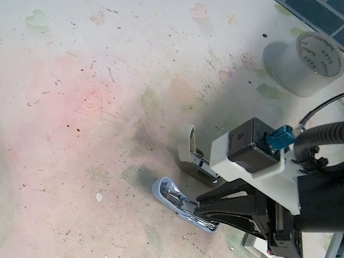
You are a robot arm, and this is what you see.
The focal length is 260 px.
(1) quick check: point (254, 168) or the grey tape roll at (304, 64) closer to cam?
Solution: point (254, 168)
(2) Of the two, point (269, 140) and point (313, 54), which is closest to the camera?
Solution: point (269, 140)
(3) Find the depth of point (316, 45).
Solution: 570 mm
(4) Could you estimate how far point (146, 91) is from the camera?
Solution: 440 mm
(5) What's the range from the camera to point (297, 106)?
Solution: 557 mm
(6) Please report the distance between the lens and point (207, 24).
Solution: 560 mm
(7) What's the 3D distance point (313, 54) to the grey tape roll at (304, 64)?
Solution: 37 mm
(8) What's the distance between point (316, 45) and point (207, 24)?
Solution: 180 mm
